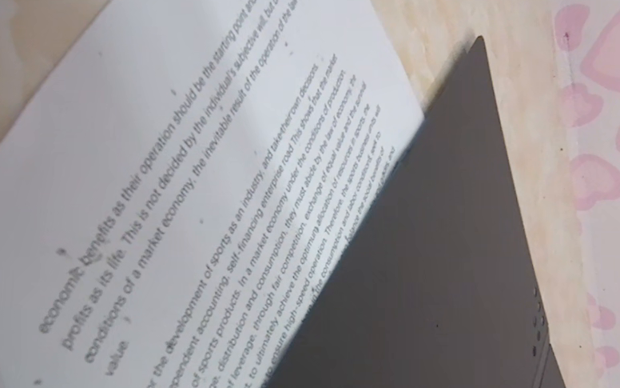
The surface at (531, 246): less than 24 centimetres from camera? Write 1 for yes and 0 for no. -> 0
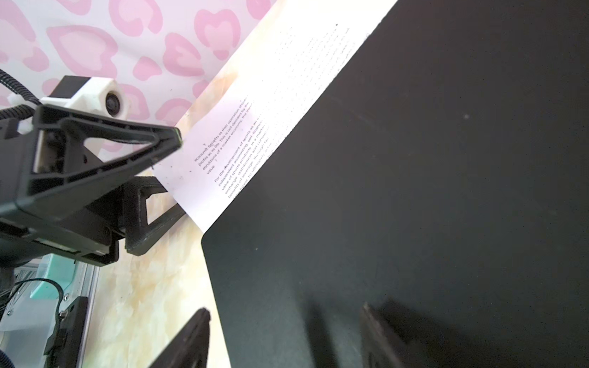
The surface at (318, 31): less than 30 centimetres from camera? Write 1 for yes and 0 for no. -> 1
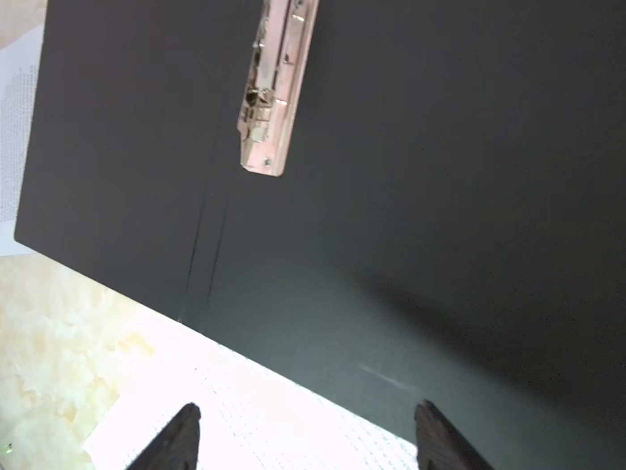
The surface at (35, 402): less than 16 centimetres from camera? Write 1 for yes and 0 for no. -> 0
